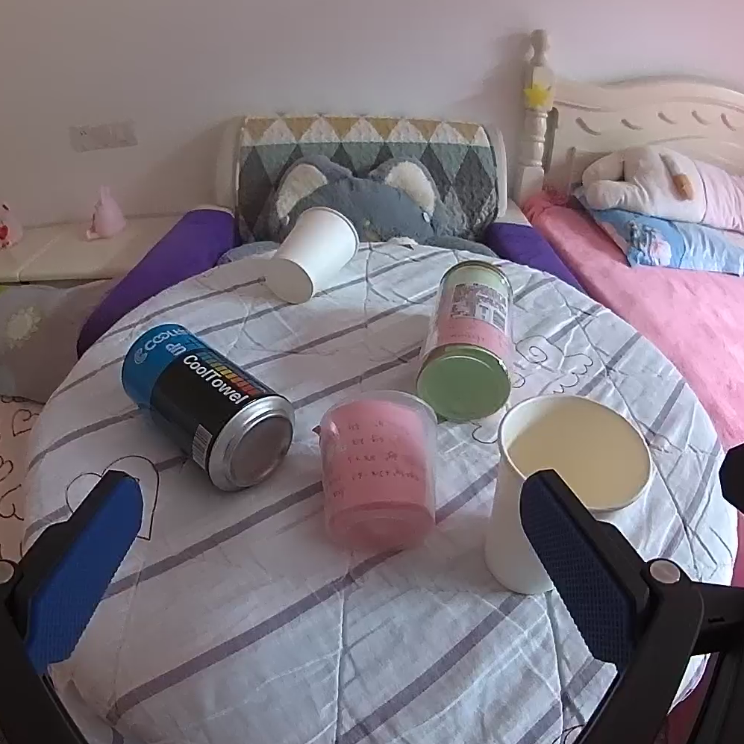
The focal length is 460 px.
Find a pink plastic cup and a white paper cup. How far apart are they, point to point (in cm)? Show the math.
Pink plastic cup: pixel (377, 438), depth: about 22.9 cm
White paper cup: pixel (323, 239), depth: about 44.3 cm
Gap in the image plane: about 15.1 cm
Depth gap = 44.3 - 22.9 = 21.4 cm
Total distance = sqrt(gap in the image plane^2 + depth gap^2) = sqrt(15.1^2 + 21.4^2) = 26.2 cm
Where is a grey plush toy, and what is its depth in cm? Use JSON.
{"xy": [394, 199], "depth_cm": 99.1}
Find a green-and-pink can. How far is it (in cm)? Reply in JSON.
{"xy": [464, 377], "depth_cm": 29.4}
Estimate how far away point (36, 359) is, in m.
0.915
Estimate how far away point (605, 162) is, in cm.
105.3
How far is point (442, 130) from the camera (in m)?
1.093
